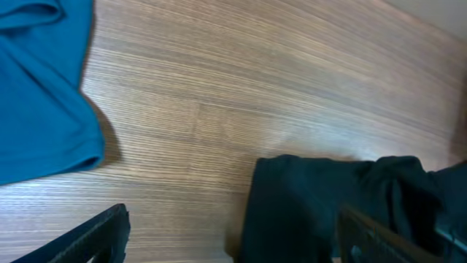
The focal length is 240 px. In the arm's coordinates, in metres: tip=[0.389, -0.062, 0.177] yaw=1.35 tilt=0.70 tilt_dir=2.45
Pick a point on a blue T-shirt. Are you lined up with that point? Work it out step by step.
Blue T-shirt: pixel (36, 87)
Where the gripper would land, going straight down: (173, 184)
Error right in the picture ≈ -0.130 m
Error up in the picture ≈ 0.091 m
Picture right, in the arm's axes = (cos(yaw), sin(yaw)) = (cos(1.35), sin(1.35)) = (0.219, 0.976)
Picture up, in the arm's axes = (-sin(yaw), cos(yaw)) = (-0.976, 0.219)
Move = error right * picture right + error up * picture up = -0.130 * (0.219, 0.976) + 0.091 * (-0.976, 0.219) = (-0.117, -0.107) m
New position = tip + move = (0.389, -0.062) + (-0.117, -0.107) = (0.272, -0.169) m
Distance to move = sqrt((-0.117)^2 + (-0.107)^2) = 0.159 m
Lined up (within 0.02 m)? 0.159 >= 0.02, so no
